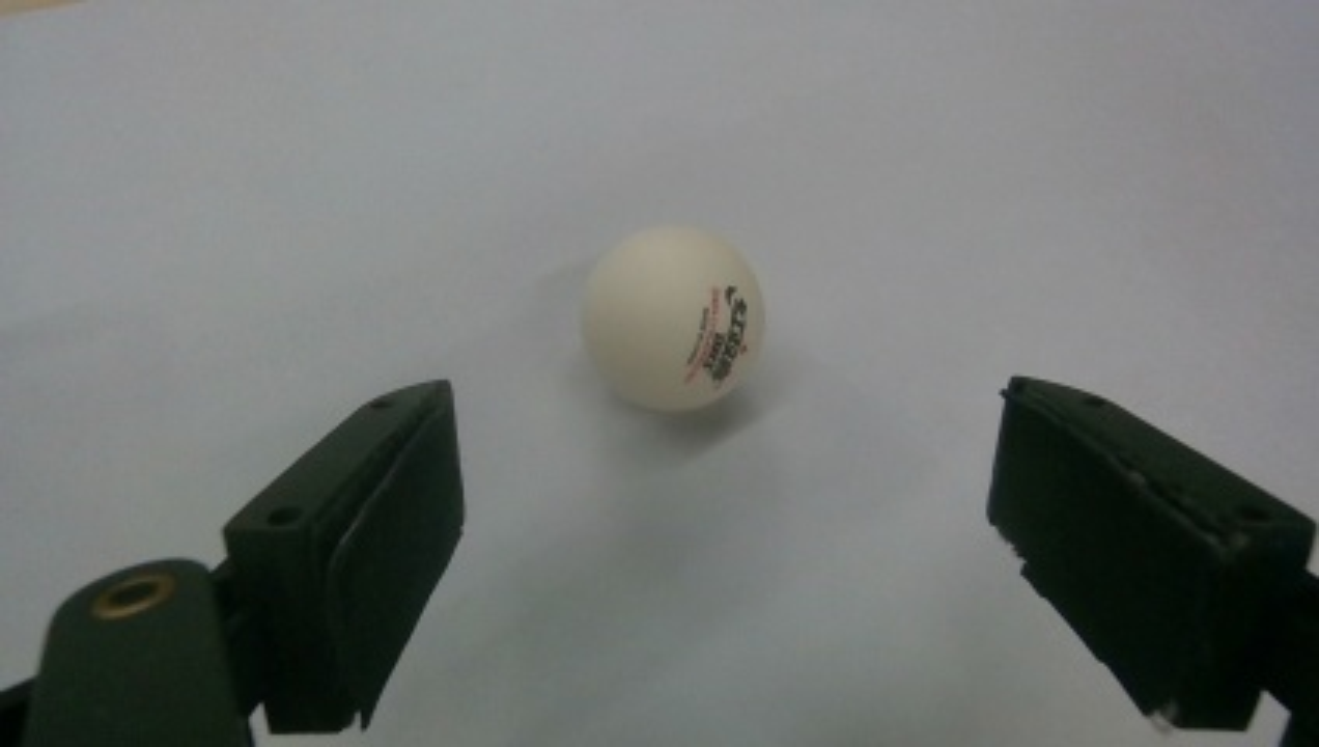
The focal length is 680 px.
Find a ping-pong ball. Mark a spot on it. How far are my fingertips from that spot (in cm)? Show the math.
Where the fingertips would meet: at (717, 418), depth ≈ 11.4 cm
Ping-pong ball: at (676, 306), depth ≈ 13.1 cm
Forward = object depth − fingertip depth = 13.1 − 11.4 = 1.7 cm
Right of the fingertips ≈ -0.6 cm
Down from the fingertips ≈ -2.0 cm
Straight-line distance = √(forward² + right² + down²) = √(1.7² + (-0.6)² + (-2.0)²) = 2.7 cm
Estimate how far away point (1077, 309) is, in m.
0.187
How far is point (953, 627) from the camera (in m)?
0.140
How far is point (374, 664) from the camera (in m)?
0.074
